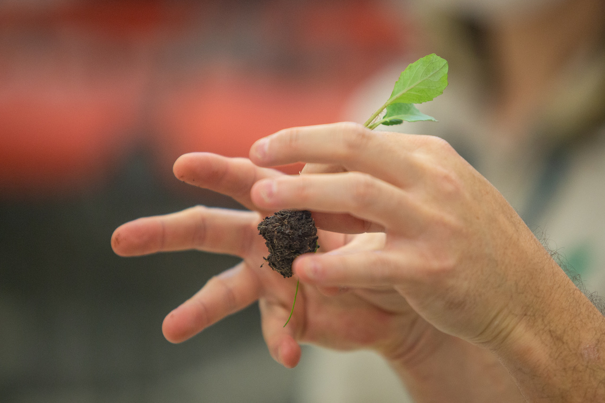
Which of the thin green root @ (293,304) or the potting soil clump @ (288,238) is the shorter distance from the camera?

The potting soil clump.

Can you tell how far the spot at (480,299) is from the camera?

Approximately 0.219 metres.

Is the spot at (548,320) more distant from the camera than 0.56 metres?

No.

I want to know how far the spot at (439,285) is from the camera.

Approximately 0.211 metres.

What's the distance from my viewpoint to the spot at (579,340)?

Approximately 0.232 metres.

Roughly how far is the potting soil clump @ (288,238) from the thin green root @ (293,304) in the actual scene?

Approximately 0.058 metres.

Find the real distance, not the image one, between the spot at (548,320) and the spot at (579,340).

Approximately 0.018 metres.

